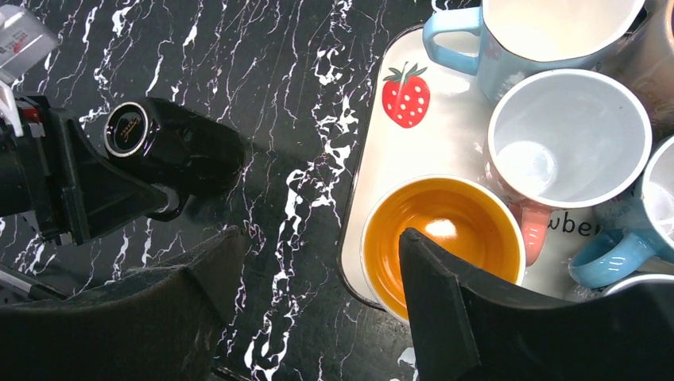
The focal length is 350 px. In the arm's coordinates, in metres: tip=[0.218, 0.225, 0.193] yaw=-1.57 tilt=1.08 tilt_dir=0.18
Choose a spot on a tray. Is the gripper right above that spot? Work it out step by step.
Tray: pixel (429, 144)
Spot straight below the gripper: (388, 244)
Gap right in the image ≈ 0.042 m
Gap up in the image ≈ 0.089 m
Image right, in the arm's axes = (cos(yaw), sin(yaw)) = (cos(-1.57), sin(-1.57)) = (0.001, -1.000)
Image up, in the arm's axes = (-sin(yaw), cos(yaw)) = (1.000, 0.001)
Move = gap right × image right + gap up × image up = 0.042 × (0.001, -1.000) + 0.089 × (1.000, 0.001) = (0.089, -0.042) m
Goal = tip + move = (0.218, 0.225) + (0.089, -0.042) = (0.307, 0.183) m
Distance to move = √(0.089² + (-0.042)²) = 0.098 m
Lined up (within 0.02 m)? 0.098 ≥ 0.02, so no
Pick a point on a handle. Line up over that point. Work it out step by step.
Handle: pixel (610, 258)
Spot straight below the gripper: (388, 244)
Gap right in the image ≈ 0.140 m
Gap up in the image ≈ -0.013 m
Image right, in the arm's axes = (cos(yaw), sin(yaw)) = (cos(-1.57), sin(-1.57)) = (0.001, -1.000)
Image up, in the arm's axes = (-sin(yaw), cos(yaw)) = (1.000, 0.001)
Move = gap right × image right + gap up × image up = 0.140 × (0.001, -1.000) + (-0.013) × (1.000, 0.001) = (-0.013, -0.140) m
Goal = tip + move = (0.218, 0.225) + (-0.013, -0.140) = (0.205, 0.085) m
Distance to move = √((-0.013)² + (-0.140)²) = 0.141 m
Lined up before moving (within 0.02 m)? 0.141 ≥ 0.02, so no
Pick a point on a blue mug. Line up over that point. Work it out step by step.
Blue mug: pixel (635, 217)
Spot straight below the gripper: (388, 244)
Gap right in the image ≈ 0.153 m
Gap up in the image ≈ 0.009 m
Image right, in the arm's axes = (cos(yaw), sin(yaw)) = (cos(-1.57), sin(-1.57)) = (0.001, -1.000)
Image up, in the arm's axes = (-sin(yaw), cos(yaw)) = (1.000, 0.001)
Move = gap right × image right + gap up × image up = 0.153 × (0.001, -1.000) + 0.009 × (1.000, 0.001) = (0.009, -0.153) m
Goal = tip + move = (0.218, 0.225) + (0.009, -0.153) = (0.227, 0.072) m
Distance to move = √(0.009² + (-0.153)²) = 0.153 m
Lined up before moving (within 0.02 m)? 0.153 ≥ 0.02, so no
